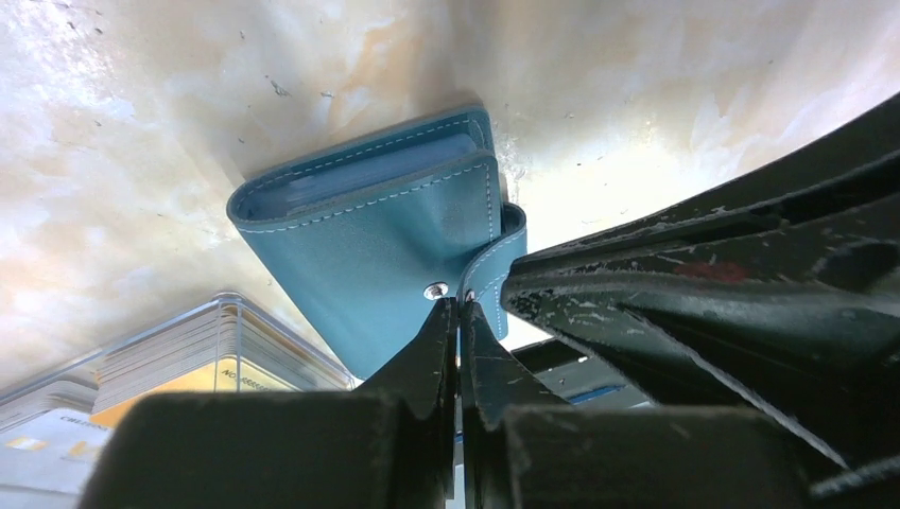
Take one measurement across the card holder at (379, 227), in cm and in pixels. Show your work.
True size ~ 7.9 cm
Opposite edges: (283, 289), (517, 207)
Size in pixels = sqrt((517 - 283)**2 + (289 - 207)**2) = 248 px
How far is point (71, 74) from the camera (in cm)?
9.9
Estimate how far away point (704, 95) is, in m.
0.15
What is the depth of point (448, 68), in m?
0.12
